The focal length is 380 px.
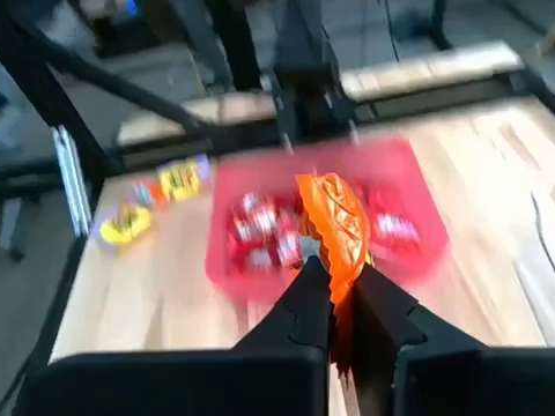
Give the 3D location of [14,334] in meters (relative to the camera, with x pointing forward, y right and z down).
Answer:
(1.451, -0.968, 0.468)

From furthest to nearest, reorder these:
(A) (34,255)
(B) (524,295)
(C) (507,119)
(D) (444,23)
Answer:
(D) (444,23)
(A) (34,255)
(C) (507,119)
(B) (524,295)

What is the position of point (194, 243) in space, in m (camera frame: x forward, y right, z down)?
(0.513, -0.109, 0.047)

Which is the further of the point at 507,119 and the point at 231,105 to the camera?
the point at 231,105

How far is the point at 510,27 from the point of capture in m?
2.429

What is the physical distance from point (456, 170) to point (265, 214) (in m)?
0.278

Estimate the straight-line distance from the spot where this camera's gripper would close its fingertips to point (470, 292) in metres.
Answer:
0.351

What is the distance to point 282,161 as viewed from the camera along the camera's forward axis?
1.643ft

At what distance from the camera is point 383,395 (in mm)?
65

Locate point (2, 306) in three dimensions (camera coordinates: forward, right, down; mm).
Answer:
(1550, -1078, 389)

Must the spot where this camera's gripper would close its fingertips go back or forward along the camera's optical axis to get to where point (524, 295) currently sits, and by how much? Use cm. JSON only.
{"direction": "forward", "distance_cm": 27.1}

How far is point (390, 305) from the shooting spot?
7.2 cm

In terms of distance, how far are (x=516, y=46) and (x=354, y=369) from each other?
2837 millimetres

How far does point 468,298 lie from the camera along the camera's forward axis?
1.277ft

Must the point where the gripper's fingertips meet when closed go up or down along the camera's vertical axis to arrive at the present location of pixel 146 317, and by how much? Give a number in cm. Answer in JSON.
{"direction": "down", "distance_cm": 10.9}

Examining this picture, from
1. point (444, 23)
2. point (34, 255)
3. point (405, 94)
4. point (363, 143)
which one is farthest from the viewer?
point (444, 23)

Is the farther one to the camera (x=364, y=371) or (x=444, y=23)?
(x=444, y=23)

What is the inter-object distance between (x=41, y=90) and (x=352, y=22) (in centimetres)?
281.4

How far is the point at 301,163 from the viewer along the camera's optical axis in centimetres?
50.1

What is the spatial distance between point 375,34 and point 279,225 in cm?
264.7

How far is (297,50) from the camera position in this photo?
19.96 inches

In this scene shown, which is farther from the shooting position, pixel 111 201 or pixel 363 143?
pixel 111 201

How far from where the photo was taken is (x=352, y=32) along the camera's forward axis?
2740 mm

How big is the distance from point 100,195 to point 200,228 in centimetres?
20.1

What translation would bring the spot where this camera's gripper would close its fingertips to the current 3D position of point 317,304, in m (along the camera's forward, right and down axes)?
(-0.034, -0.011, 0.001)

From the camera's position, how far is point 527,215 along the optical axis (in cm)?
44.3

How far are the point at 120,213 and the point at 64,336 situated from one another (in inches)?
7.16
